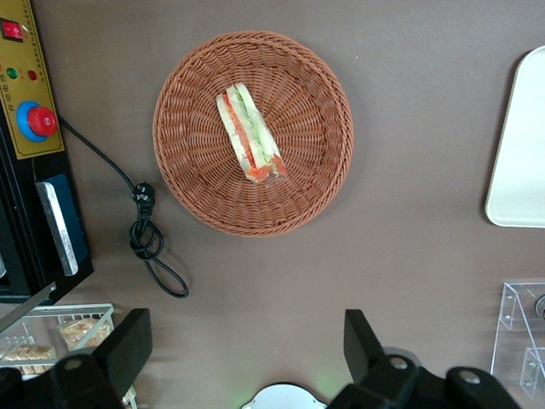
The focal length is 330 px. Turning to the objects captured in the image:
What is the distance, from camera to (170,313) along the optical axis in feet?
2.126

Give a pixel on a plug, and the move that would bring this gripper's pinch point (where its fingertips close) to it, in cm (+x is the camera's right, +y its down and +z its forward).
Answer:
(145,197), offset (-20.2, -7.2, 38.2)

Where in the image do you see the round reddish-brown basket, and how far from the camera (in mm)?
[188,162], 531 mm

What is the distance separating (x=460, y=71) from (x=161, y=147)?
0.452 meters

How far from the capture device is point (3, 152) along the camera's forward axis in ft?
1.423

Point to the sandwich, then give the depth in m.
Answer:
(250,135), 0.438 m

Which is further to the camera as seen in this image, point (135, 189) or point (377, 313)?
point (377, 313)

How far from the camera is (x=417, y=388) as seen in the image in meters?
0.098

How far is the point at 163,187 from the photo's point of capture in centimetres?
56.7

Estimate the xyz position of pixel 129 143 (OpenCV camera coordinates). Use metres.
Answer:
(-0.243, -0.109, 0.548)

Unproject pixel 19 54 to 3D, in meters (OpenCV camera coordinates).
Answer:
(-0.355, -0.214, 0.458)

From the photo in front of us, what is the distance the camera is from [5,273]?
505 millimetres

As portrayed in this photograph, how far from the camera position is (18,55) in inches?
17.97

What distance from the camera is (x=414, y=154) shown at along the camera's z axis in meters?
0.518

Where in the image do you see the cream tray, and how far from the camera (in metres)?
[520,146], 0.495 metres

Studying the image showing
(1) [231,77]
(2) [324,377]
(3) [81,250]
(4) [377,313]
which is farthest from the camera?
(2) [324,377]

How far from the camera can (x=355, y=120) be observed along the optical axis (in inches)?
20.04

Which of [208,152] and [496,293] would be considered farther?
[496,293]

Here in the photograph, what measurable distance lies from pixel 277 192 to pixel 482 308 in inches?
16.75

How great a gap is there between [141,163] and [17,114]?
0.174 m

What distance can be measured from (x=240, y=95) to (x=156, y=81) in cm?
15.0
